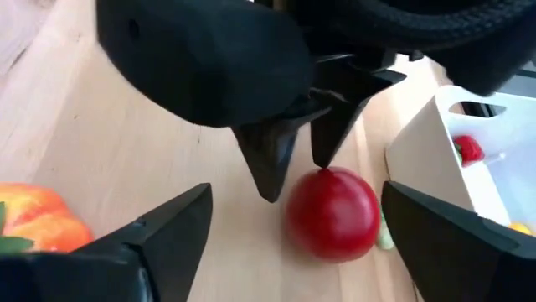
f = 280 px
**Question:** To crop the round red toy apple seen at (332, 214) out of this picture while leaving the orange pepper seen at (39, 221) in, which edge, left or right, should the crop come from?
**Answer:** Right

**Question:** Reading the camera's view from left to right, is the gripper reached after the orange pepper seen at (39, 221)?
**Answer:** Yes

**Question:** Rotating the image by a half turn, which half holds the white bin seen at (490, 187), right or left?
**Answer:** Left

